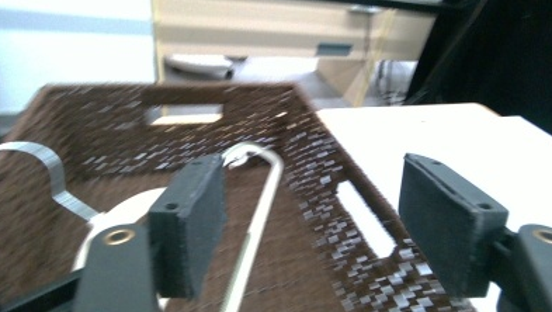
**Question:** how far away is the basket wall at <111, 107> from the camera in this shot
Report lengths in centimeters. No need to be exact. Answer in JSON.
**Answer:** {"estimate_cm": 31}

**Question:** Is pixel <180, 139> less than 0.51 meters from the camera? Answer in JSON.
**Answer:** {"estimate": true}

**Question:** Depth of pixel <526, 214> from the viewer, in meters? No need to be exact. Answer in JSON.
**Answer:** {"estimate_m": 0.43}

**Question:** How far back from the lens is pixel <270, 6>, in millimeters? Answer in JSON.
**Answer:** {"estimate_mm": 1375}

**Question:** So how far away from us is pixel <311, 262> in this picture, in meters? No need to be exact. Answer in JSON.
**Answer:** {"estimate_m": 0.31}

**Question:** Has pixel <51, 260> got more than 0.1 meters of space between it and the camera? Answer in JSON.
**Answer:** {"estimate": true}

